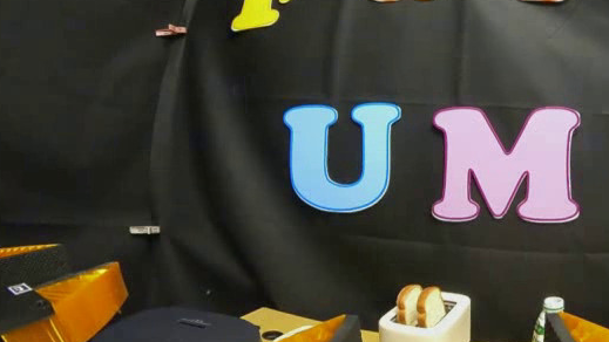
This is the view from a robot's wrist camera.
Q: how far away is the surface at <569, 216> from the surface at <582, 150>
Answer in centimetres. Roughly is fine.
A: 19 cm
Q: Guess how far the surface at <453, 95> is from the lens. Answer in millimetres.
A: 852 mm
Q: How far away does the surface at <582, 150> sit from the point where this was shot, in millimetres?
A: 697 mm
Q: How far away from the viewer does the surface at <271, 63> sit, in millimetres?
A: 1045 mm
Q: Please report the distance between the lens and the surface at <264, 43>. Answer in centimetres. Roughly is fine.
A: 106 cm
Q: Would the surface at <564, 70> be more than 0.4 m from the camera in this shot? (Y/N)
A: Y
